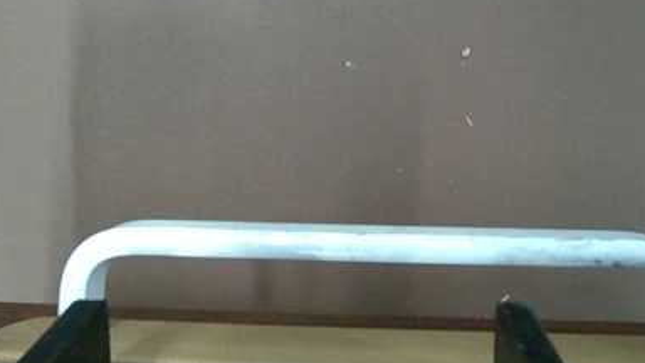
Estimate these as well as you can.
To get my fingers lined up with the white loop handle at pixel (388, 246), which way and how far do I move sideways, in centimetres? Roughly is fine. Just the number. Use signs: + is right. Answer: 2
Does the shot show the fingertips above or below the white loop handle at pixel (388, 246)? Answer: below
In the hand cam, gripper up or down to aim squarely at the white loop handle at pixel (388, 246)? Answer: up
